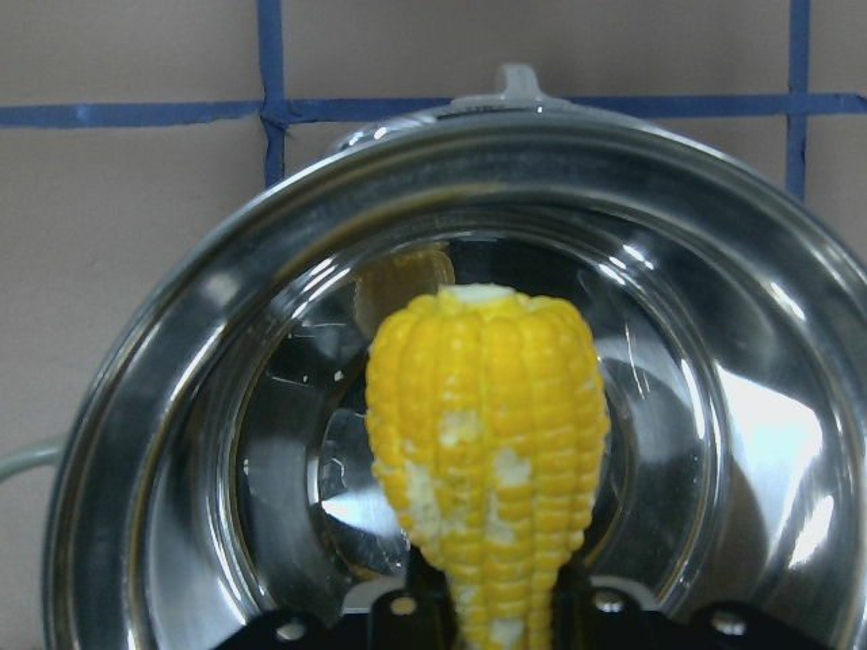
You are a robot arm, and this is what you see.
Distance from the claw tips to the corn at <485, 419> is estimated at 55 millimeters.
